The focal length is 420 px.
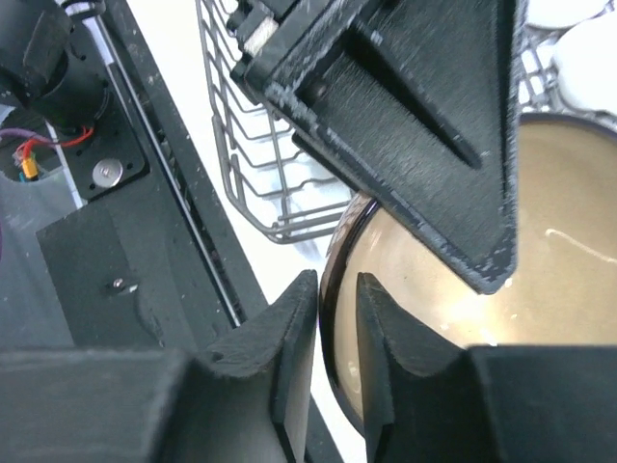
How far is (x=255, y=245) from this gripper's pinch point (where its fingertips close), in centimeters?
23.9

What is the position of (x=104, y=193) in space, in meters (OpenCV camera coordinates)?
(-0.193, -0.036, 0.414)

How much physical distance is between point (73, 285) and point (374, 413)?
38.3 cm

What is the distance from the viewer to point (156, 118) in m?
0.433

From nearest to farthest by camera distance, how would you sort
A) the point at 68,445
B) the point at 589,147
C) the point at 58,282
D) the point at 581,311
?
1. the point at 68,445
2. the point at 589,147
3. the point at 581,311
4. the point at 58,282

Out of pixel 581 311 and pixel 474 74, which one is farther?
pixel 581 311

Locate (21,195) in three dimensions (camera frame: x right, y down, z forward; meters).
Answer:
(-0.281, -0.036, 0.433)

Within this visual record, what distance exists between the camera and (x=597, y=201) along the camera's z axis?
0.141 m

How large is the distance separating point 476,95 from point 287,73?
0.154 feet

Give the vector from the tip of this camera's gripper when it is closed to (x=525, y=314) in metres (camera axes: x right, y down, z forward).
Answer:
(0.077, 0.015, 0.010)

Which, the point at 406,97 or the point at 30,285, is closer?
the point at 406,97

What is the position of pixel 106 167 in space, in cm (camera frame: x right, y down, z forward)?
(-19.3, -6.2, 41.8)

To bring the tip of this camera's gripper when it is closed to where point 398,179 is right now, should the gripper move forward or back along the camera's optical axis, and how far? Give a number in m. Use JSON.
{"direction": "back", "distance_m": 0.048}

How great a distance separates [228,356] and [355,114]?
59 mm

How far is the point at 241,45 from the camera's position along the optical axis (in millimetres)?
104

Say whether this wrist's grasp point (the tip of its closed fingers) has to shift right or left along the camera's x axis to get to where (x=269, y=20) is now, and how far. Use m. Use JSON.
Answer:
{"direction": "left", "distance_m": 0.019}

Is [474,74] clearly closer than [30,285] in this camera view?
Yes

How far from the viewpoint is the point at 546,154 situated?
0.139 meters

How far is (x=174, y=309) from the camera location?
1.236 feet

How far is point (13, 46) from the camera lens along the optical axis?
31.9 cm

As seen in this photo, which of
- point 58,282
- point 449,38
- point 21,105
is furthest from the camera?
point 58,282

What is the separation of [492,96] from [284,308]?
74 millimetres

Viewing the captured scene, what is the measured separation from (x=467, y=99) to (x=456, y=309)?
0.092m

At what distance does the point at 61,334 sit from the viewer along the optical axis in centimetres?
38.9

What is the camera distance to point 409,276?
0.158 meters

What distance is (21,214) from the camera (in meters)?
0.428
